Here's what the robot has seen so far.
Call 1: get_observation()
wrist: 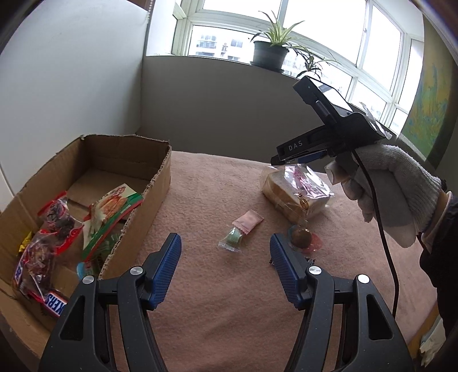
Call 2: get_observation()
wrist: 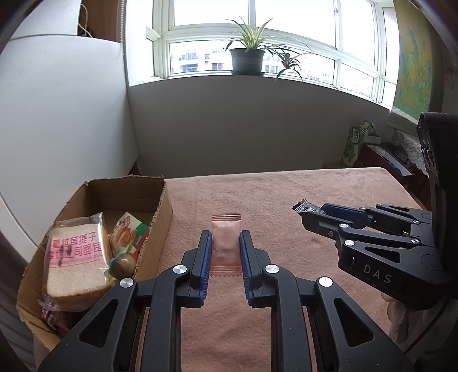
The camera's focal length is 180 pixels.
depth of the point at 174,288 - 6.5 cm
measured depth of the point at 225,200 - 29.3 cm
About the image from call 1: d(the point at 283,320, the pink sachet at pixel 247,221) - 12.3 cm
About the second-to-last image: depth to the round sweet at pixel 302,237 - 19.6 cm
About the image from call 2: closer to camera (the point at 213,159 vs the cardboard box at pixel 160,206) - the cardboard box at pixel 160,206
